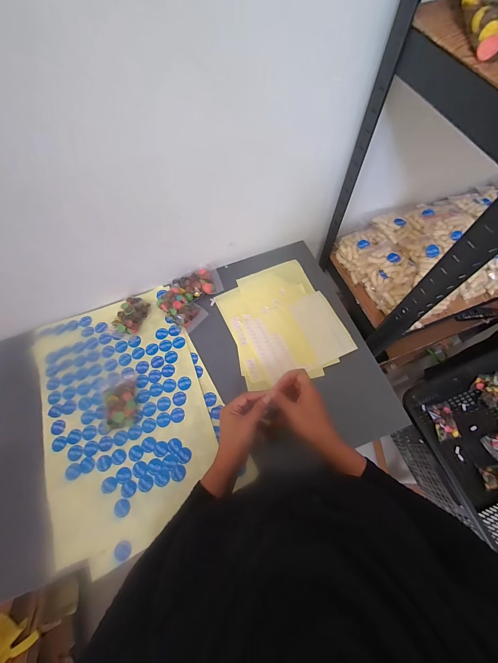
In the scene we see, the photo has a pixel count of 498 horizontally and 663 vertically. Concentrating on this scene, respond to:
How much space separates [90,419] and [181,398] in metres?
0.181

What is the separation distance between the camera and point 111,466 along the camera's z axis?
52.2 cm

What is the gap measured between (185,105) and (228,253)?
0.293 meters

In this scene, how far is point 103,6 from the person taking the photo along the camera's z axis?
0.352 m

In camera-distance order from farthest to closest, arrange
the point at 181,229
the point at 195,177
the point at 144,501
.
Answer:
the point at 181,229 → the point at 195,177 → the point at 144,501

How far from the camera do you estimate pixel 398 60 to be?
0.370 metres

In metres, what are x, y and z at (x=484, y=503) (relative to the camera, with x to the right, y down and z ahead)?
(0.650, 0.474, 0.779)

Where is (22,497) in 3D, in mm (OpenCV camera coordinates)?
(-424, 310, 528)

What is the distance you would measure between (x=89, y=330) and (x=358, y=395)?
1.949ft

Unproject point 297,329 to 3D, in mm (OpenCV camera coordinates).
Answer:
(107, -4, 621)

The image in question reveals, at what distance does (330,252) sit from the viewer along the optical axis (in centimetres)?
74.0

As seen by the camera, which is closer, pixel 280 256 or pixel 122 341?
pixel 122 341

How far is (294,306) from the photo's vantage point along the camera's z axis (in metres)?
0.642

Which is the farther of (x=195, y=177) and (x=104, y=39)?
(x=195, y=177)

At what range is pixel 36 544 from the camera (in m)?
0.497

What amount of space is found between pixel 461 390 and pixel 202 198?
954 millimetres

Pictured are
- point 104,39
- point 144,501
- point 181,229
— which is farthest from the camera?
point 181,229

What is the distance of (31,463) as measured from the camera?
548 millimetres

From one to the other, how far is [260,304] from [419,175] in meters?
0.526

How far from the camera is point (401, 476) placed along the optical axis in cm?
119.6

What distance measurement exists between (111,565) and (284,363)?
45.4cm

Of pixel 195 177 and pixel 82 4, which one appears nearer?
pixel 82 4

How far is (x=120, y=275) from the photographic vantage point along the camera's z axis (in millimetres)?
651
